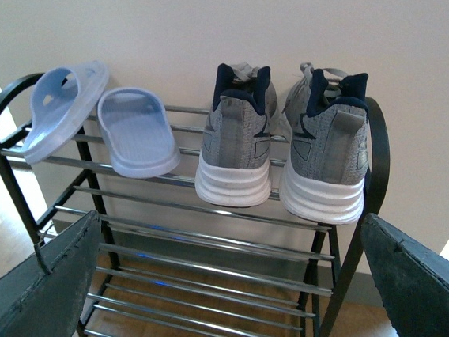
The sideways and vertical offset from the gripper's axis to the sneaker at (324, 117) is 94 mm right and 41 mm down.
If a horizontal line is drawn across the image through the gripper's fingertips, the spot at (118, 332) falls below it.
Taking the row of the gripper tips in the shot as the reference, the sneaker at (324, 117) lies above it.
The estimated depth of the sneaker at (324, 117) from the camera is 272 mm.
